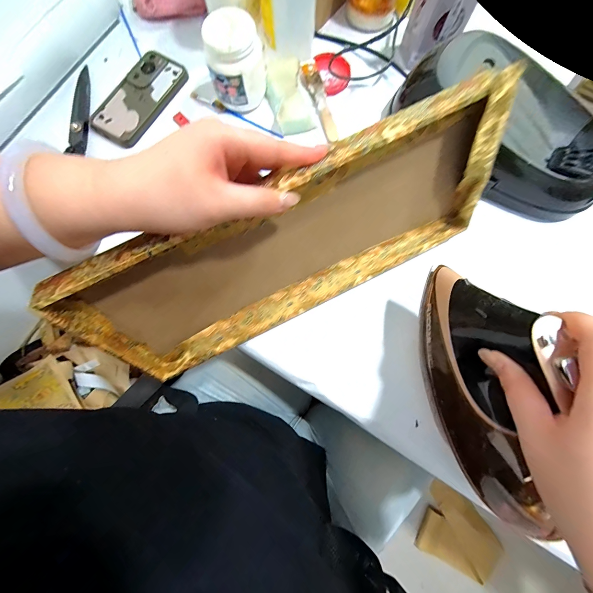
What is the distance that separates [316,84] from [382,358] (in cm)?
41.9

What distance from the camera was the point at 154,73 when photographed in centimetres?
44.1

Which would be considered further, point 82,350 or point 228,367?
point 82,350

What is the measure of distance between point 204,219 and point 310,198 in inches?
4.40

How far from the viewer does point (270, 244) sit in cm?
28.6

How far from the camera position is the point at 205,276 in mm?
286

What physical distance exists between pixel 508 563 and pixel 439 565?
0.21 metres

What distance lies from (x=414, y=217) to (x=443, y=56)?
7.93 inches

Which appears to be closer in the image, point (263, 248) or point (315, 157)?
point (315, 157)

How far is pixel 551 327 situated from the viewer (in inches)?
7.42

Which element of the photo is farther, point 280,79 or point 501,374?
point 280,79

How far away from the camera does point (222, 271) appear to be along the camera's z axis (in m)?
0.29

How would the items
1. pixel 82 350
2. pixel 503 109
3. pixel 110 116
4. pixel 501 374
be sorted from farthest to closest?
1. pixel 82 350
2. pixel 110 116
3. pixel 503 109
4. pixel 501 374

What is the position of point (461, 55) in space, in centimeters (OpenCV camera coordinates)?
(19.9, -29.1, 33.3)

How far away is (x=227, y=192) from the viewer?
0.20 m

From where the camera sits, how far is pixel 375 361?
36.2cm

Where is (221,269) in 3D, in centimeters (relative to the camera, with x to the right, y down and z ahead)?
(-7.9, -2.8, 28.8)

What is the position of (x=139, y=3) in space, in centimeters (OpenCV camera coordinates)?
(-26.3, -49.1, 46.1)

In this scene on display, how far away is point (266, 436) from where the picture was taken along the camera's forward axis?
0.39 metres

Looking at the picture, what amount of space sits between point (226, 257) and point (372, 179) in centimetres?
16.7

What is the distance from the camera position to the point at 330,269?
34.8 centimetres

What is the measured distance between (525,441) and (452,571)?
1127mm

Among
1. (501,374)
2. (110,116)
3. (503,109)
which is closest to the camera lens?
(501,374)
